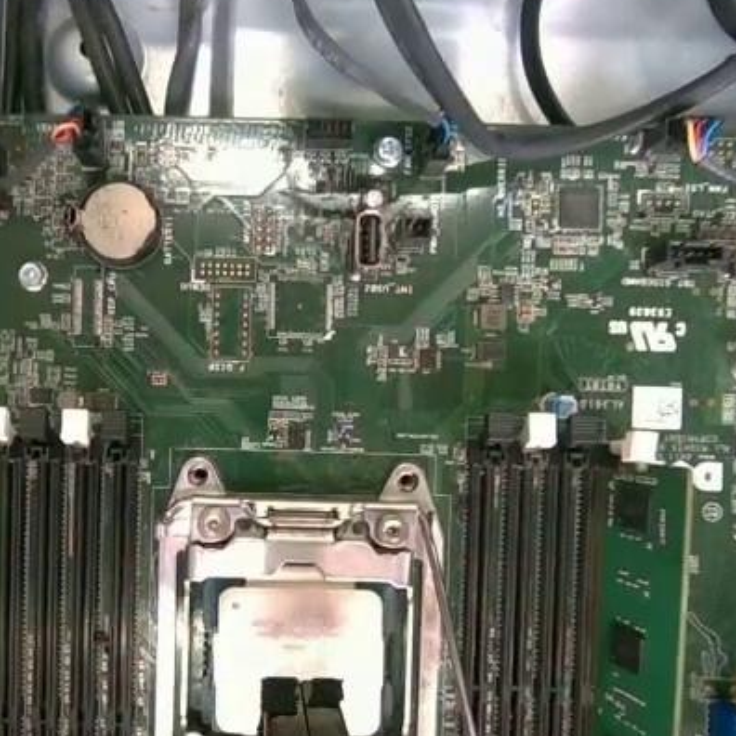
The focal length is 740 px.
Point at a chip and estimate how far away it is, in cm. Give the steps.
Position in the image: (625, 642)
Edges: (626, 623), (626, 670)
Size in the image = 670 - 623 = 47 px
True size ≈ 1.1 cm
Distance = focal length * true size / size in the image = 740 * 1.1 / 47 = 17.3 cm
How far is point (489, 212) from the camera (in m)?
0.197
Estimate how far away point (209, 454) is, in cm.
19.8
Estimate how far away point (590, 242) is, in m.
0.196
